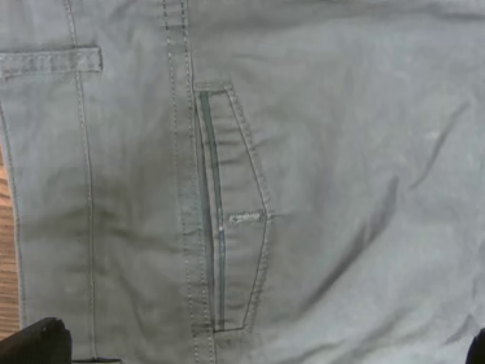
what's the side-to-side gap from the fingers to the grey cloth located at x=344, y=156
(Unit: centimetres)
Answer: right 4.2 centimetres
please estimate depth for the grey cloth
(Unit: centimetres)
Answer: 24.7 centimetres
